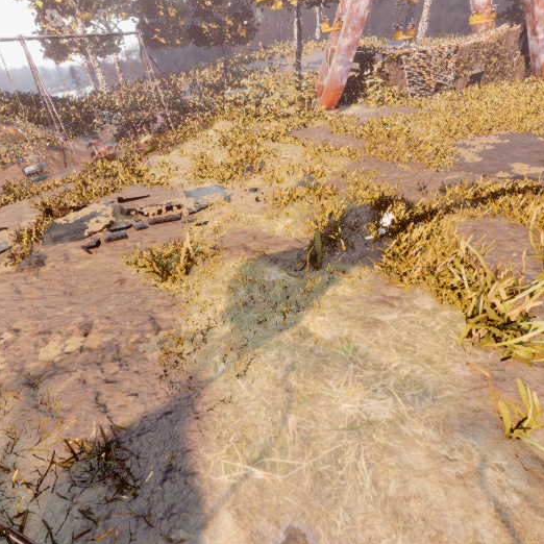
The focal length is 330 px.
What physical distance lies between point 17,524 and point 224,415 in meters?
2.28

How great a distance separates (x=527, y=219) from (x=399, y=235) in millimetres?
2959

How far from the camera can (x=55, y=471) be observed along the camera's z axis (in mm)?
3844

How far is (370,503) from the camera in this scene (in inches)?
139

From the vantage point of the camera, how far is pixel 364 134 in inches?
630

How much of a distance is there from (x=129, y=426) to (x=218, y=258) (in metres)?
4.74

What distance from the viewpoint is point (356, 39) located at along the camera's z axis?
21.9 meters

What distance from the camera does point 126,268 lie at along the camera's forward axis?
840 cm

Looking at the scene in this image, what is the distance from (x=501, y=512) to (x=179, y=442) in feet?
11.4

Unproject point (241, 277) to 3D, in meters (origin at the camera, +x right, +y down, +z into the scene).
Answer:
(-0.67, 0.11, 7.16)

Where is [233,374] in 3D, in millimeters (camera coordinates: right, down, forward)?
(-561, 1484, 4876)

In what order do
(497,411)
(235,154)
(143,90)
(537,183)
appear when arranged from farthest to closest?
(143,90) > (235,154) > (537,183) > (497,411)

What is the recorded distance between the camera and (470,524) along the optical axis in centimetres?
331

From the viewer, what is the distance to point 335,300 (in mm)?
6195

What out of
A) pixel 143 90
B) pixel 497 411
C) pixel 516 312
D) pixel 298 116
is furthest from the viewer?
pixel 143 90

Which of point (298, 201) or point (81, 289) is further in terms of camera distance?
point (298, 201)

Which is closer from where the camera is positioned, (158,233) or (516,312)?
(516,312)

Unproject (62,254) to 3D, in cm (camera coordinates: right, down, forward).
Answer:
(-603, -50, 939)

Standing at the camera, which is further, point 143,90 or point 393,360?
point 143,90

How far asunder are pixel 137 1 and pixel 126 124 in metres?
36.7

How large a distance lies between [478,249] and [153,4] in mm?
59413

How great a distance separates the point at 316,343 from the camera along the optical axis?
5.34 metres

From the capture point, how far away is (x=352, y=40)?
2186cm
